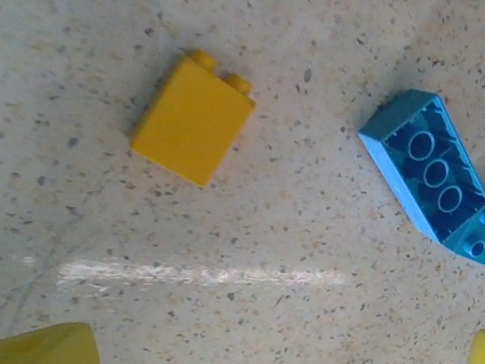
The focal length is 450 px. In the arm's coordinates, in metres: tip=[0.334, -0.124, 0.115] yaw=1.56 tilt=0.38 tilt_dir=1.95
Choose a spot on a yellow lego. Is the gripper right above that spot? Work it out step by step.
Yellow lego: pixel (192, 119)
Spot straight below the gripper: (196, 193)
Error right in the picture ≈ -0.002 m
Error up in the picture ≈ 0.034 m
Picture right, in the arm's axes = (cos(yaw), sin(yaw)) = (cos(1.56), sin(1.56)) = (0.011, 1.000)
Picture up, in the arm's axes = (-sin(yaw), cos(yaw)) = (-1.000, 0.011)
Move = error right × picture right + error up × picture up = -0.002 × (0.011, 1.000) + 0.034 × (-1.000, 0.011) = (-0.034, -0.002) m
Target = tip + move = (0.334, -0.124) + (-0.034, -0.002) = (0.300, -0.126) m
Length of the move = √((-0.034)² + (-0.002)²) = 0.034 m
Lined up (within 0.02 m)? 0.034 ≥ 0.02, so no
